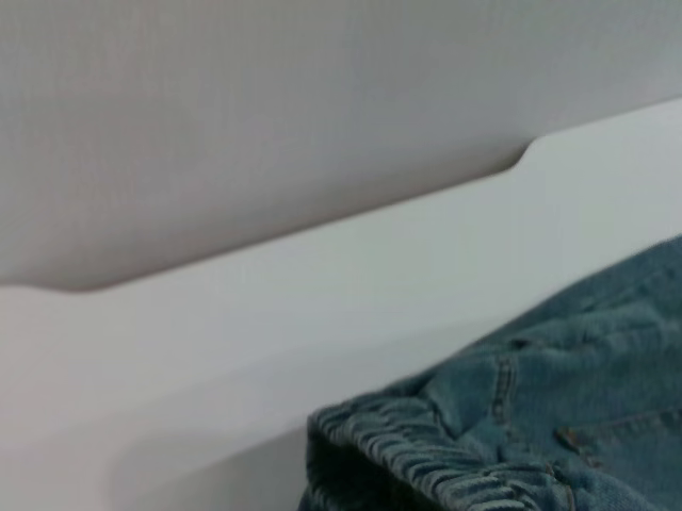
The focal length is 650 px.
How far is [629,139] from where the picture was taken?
1.749 feet

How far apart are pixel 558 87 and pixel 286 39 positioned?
24.1cm

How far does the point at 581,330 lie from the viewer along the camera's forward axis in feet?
1.245

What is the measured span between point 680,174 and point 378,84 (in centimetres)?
27.0

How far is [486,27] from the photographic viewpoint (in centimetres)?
40.5

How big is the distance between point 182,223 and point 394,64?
16.5cm

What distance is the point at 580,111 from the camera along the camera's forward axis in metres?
0.528

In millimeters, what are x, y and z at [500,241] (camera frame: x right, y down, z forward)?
(113, -12, 441)

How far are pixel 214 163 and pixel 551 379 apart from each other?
0.229 meters

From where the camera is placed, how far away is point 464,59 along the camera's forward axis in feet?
1.375

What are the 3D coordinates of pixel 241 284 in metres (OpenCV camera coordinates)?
(-0.056, 0.016, 0.392)

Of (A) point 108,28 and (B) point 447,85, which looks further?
(B) point 447,85

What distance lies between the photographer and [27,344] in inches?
13.81

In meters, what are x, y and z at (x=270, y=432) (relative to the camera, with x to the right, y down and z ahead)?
(-0.033, 0.090, 0.335)

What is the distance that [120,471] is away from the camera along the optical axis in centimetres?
31.4

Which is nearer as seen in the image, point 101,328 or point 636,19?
point 101,328

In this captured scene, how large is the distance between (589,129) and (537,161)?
0.071m

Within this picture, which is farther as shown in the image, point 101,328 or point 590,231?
point 590,231

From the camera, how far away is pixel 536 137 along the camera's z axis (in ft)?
1.730

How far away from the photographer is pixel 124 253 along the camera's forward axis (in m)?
0.410

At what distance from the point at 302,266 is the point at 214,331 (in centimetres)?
7.1
